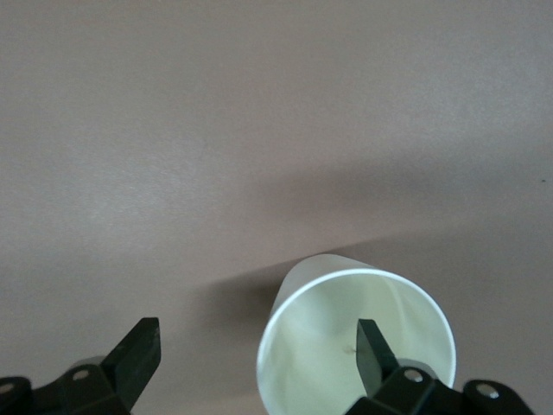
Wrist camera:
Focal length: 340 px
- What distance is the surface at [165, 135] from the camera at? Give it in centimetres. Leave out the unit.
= 20.3
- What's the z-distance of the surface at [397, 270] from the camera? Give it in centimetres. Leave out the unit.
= 21.1
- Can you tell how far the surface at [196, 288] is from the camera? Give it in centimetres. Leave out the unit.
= 20.9
